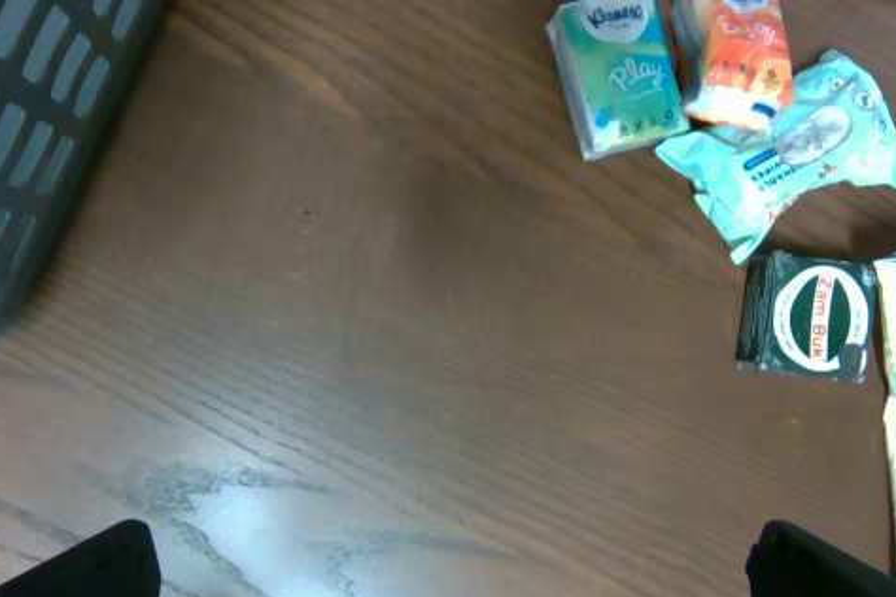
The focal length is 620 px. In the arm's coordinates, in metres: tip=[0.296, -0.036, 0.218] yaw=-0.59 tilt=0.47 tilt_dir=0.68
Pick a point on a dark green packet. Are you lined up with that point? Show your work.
Dark green packet: pixel (811, 293)
Going straight down, the gripper lands at: (383, 400)
Gap right in the picture: about 0.223 m
Gap up in the picture: about 0.058 m
Picture right, in the arm's axes = (cos(yaw), sin(yaw)) = (cos(-0.59), sin(-0.59)) = (0.831, -0.556)
Picture up, in the arm's axes = (-sin(yaw), cos(yaw)) = (0.556, 0.831)
Move = gap right * picture right + gap up * picture up = 0.223 * (0.831, -0.556) + 0.058 * (0.556, 0.831) = (0.218, -0.076) m
Goal = tip + move = (0.296, -0.036) + (0.218, -0.076) = (0.514, -0.112) m
Length of the move = sqrt(0.218^2 + (-0.076)^2) = 0.231 m
Lined up (within 0.02 m)? 0.231 >= 0.02, so no
